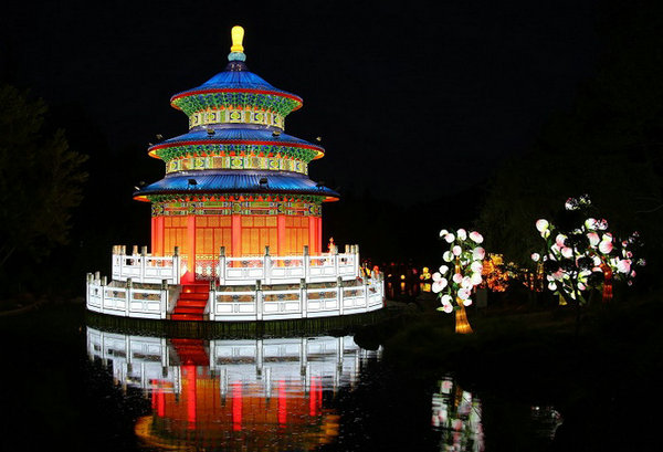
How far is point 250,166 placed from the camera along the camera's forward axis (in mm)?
27016

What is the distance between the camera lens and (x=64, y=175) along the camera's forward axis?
29594 millimetres

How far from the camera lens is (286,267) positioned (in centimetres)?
2316

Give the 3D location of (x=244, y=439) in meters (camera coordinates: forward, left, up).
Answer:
(9.95, 1.18, -2.90)

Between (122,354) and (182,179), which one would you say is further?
(182,179)

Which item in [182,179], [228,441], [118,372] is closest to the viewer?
[228,441]

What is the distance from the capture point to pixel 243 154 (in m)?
27.0

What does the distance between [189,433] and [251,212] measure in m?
16.2

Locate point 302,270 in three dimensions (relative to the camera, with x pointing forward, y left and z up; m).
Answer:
(23.31, 0.93, -1.41)

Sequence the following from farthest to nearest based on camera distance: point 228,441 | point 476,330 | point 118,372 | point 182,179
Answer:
1. point 182,179
2. point 476,330
3. point 118,372
4. point 228,441

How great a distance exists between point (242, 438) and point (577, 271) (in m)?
8.95

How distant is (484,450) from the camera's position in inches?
370

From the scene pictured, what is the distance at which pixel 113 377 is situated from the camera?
14.7 m

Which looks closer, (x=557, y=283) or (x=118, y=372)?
(x=118, y=372)

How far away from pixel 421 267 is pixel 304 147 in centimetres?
3500

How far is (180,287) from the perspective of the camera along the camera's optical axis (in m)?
23.5

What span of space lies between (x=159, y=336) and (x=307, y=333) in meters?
4.21

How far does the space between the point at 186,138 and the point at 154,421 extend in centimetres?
1712

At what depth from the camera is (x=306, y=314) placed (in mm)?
21859

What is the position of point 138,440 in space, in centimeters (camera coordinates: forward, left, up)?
(994, 262, -291)

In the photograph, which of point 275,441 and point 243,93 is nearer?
point 275,441

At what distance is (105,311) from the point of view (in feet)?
78.1

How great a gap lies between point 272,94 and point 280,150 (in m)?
2.34
